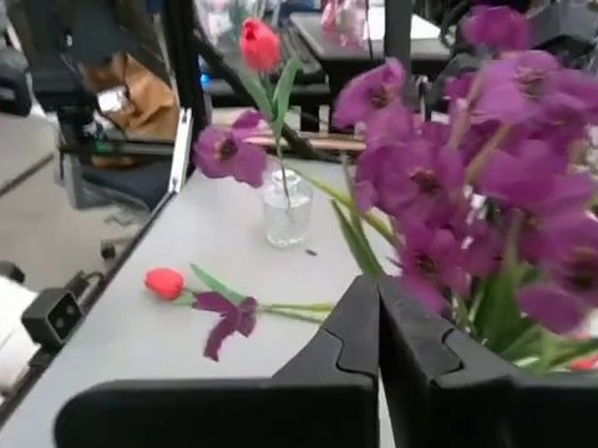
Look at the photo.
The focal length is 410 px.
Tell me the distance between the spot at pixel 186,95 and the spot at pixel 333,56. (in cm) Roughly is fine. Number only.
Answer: 43
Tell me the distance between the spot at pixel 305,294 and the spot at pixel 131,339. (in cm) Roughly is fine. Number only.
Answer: 21
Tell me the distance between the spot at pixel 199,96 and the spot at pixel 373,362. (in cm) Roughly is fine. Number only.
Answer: 77
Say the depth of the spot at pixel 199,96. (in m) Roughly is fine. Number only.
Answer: 0.76
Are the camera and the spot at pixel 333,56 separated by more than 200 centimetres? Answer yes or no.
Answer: no
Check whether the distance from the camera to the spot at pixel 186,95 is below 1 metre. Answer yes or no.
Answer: yes
